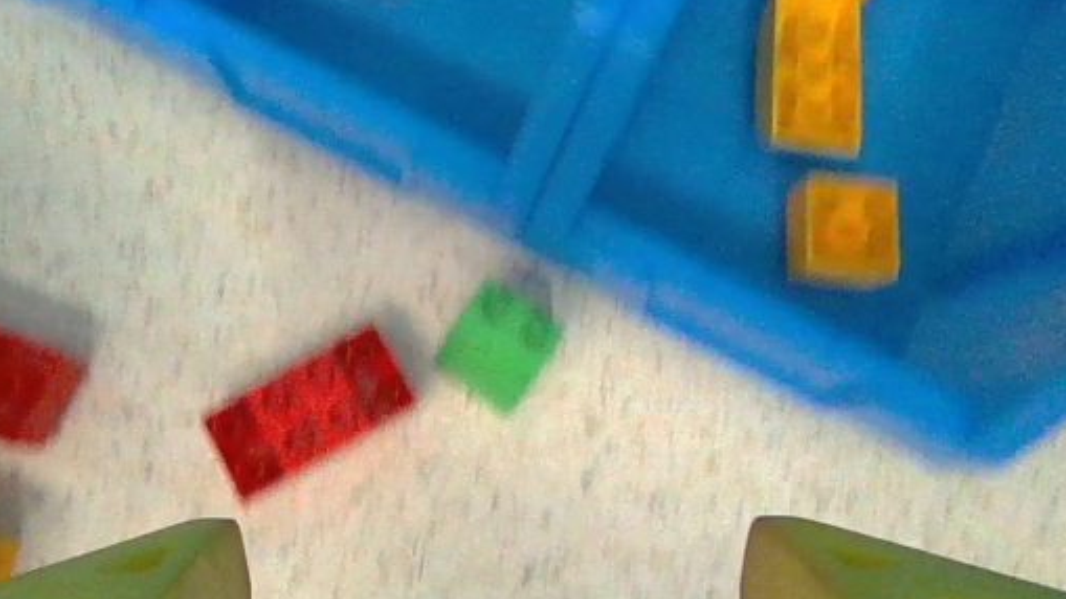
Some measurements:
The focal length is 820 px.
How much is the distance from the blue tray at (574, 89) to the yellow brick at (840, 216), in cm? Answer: 12.7 cm
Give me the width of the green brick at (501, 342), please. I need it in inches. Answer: 1.2 in
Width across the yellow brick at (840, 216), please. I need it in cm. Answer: 3.6 cm
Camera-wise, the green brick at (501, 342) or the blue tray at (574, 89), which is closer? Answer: the blue tray
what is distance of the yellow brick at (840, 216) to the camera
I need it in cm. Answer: 28.3 cm
